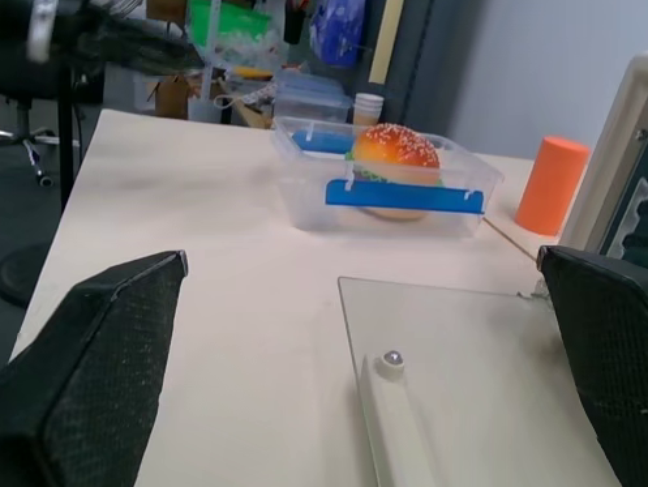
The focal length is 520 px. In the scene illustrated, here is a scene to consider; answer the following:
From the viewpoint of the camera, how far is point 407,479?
193 millimetres

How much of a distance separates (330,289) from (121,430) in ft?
0.911

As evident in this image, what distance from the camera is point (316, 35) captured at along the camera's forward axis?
4.072ft

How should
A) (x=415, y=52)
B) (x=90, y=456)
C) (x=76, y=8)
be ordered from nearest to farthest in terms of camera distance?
(x=90, y=456) → (x=76, y=8) → (x=415, y=52)

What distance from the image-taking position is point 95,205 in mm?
390

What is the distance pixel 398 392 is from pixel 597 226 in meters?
0.169

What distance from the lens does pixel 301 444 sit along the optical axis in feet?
0.748

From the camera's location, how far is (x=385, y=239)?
17.30 inches

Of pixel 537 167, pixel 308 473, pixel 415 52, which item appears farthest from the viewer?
pixel 415 52

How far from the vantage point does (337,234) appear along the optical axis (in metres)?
0.430

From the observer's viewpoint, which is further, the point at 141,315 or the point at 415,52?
the point at 415,52

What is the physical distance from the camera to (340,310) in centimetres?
32.8

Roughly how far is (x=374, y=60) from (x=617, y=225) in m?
0.882

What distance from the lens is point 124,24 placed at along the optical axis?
366mm

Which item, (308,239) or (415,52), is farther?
(415,52)

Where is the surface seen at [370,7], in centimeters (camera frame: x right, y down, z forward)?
(10.5, -53.0, 113.6)

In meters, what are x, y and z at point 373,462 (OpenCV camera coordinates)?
(0.021, 0.094, 0.224)

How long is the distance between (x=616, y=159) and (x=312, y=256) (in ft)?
0.696

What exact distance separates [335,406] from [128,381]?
187 millimetres

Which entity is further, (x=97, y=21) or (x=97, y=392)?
(x=97, y=21)

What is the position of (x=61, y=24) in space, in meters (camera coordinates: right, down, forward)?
(-0.178, -0.149, 0.351)

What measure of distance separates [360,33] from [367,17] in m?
0.039

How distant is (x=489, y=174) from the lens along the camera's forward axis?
0.450 meters
